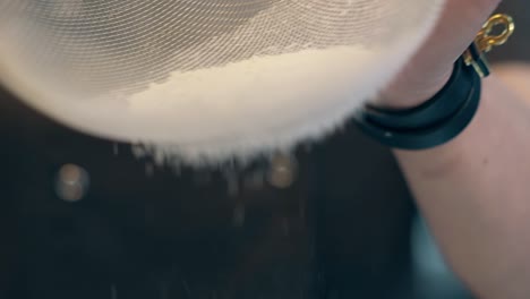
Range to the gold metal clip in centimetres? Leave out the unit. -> 43.7
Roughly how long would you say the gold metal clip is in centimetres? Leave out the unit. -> 2.5
